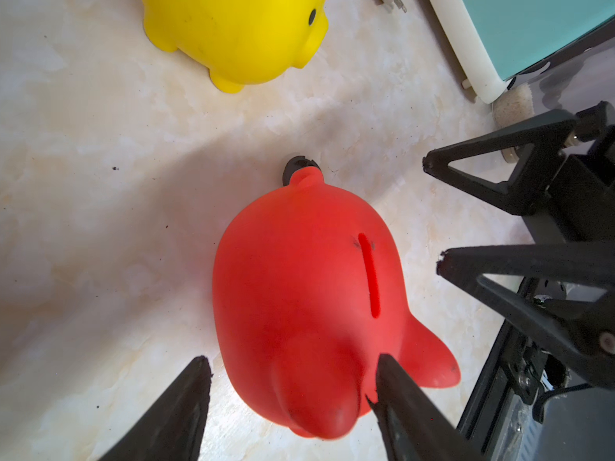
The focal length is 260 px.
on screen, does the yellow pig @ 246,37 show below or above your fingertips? Above
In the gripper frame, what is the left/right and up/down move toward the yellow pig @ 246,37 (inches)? 0.9in left, 4.3in up
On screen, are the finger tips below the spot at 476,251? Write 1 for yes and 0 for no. 1
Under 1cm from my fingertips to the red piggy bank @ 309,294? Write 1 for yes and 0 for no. 0
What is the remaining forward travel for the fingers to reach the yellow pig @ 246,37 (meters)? Approx. 0.109m
